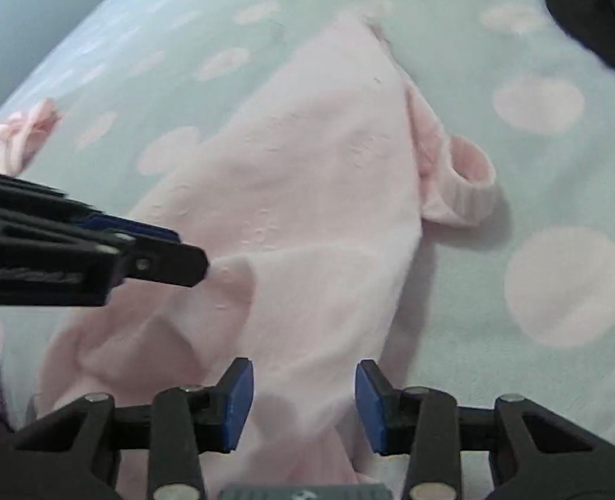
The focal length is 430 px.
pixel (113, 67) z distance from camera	0.689 metres
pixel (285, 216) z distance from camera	0.258 metres
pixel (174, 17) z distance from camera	0.741 metres
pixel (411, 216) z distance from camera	0.229 metres
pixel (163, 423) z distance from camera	0.077 metres
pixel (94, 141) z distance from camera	0.511 metres
